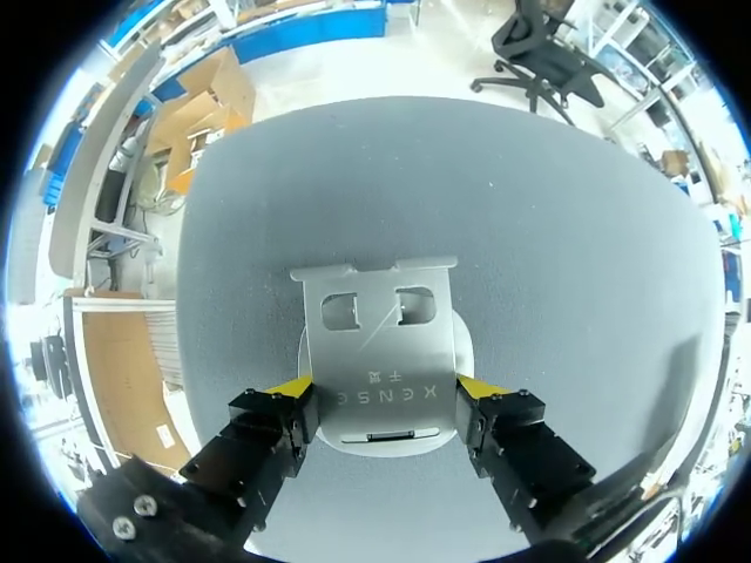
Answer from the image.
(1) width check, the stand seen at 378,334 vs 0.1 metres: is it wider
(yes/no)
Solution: No
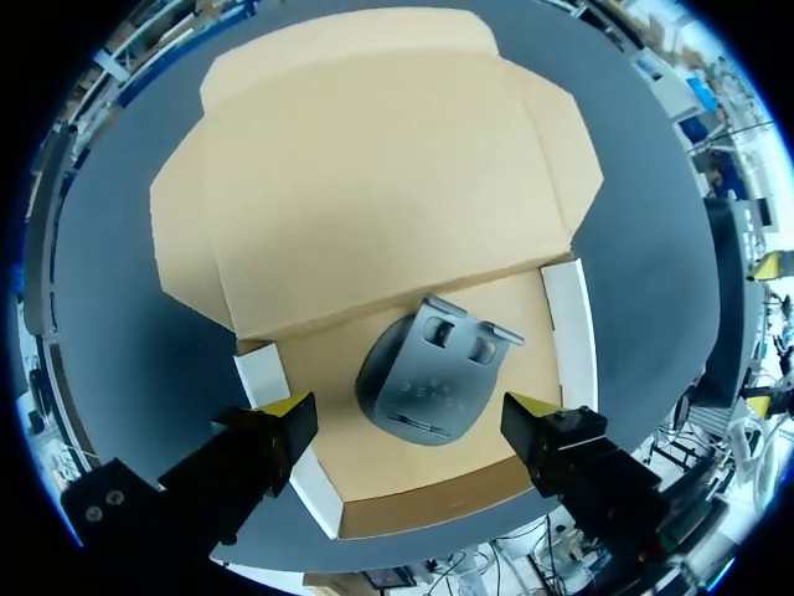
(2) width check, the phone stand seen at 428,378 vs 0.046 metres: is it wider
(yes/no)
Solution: Yes
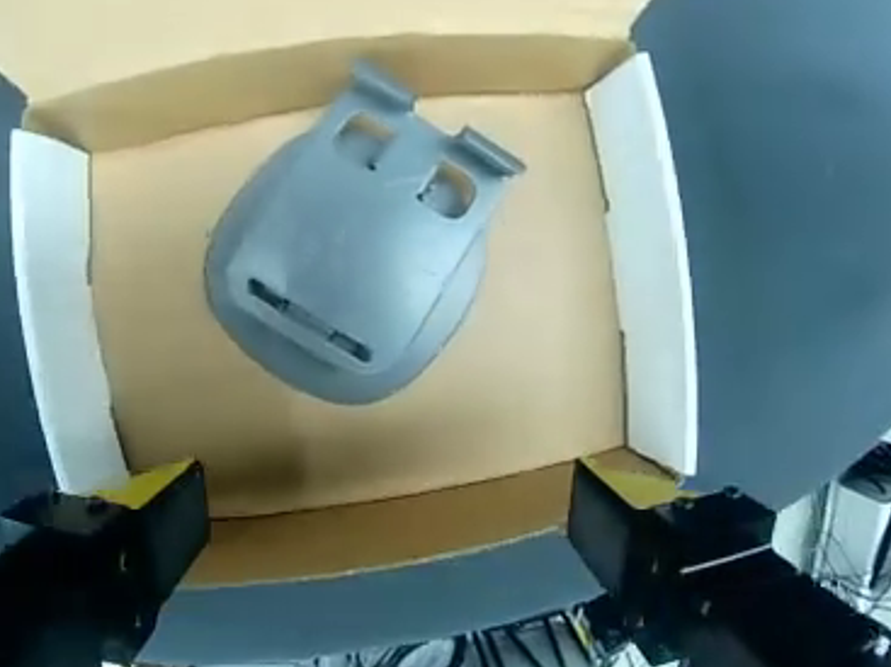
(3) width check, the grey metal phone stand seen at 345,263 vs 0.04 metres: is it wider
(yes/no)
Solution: Yes
